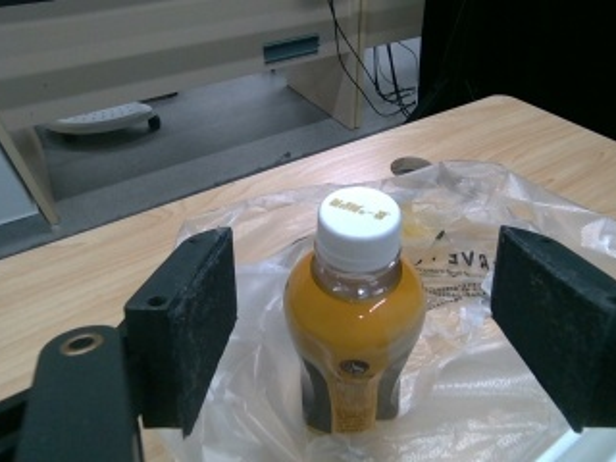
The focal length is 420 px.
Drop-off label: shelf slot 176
<question>Give me the range from the camera to the white screw cap seen at (359,231). I need it in cm. No need to be exact. Spell it out.</question>
<answer>Fourteen centimetres</answer>
<question>Does the camera see pixel (158,437) from a shorter distance than pixel (37,77)?</question>
<answer>Yep</answer>
<question>Distance of pixel (374,158) from the lens (cm)? No need to be exact. Spell it out.</question>
<answer>Forty-eight centimetres</answer>
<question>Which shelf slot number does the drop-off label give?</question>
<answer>The label gives shelf slot 176.</answer>
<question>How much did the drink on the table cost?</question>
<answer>Can't tell from the photo.</answer>
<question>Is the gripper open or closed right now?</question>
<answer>The gripper is open.</answer>
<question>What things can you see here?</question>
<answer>Bottle, clear plastic bag, wooden table, cables, gripper fingers.</answer>
